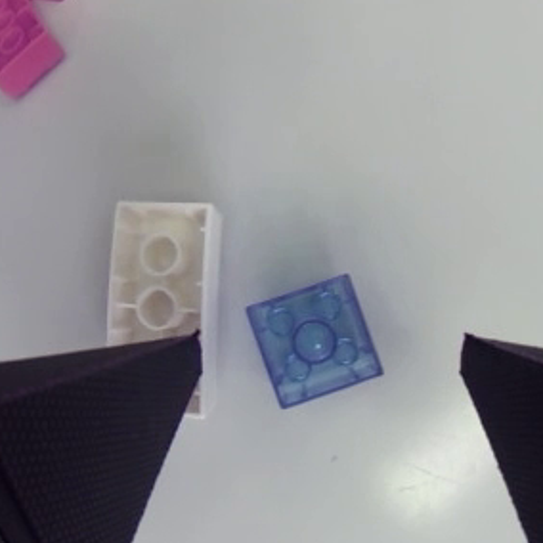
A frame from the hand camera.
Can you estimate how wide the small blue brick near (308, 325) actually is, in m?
Approximately 0.031 m.

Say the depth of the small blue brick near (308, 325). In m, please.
0.125 m.

